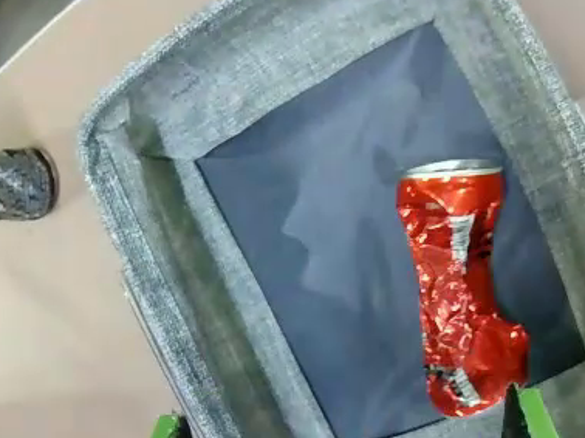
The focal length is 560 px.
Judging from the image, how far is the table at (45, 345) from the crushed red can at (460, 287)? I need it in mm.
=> approximately 312 mm
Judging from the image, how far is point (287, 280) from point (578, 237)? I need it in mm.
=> approximately 165 mm
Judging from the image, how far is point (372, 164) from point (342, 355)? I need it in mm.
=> approximately 110 mm
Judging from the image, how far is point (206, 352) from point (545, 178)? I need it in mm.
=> approximately 207 mm
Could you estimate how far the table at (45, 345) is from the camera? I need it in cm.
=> approximately 40.1 cm
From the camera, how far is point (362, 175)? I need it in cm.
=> approximately 30.6 cm
